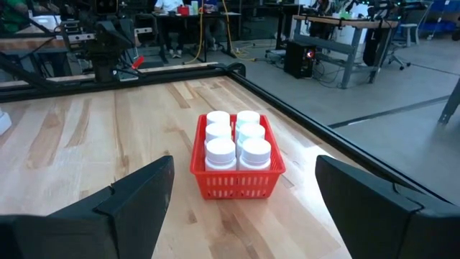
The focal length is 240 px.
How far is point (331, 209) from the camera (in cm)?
9.4
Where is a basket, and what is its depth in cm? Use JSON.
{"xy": [223, 184], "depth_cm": 29.2}
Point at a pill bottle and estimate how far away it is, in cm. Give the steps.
Location: (218, 116)
Edges: (206, 117), (229, 117)
Apparent size = 229 - 206 = 23 px
True size ≈ 3.4 cm
Distance = focal length × true size / apparent size = 240 × 3.4 / 23 = 35.5 cm
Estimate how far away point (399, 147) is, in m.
1.956
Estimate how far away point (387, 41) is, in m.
3.112
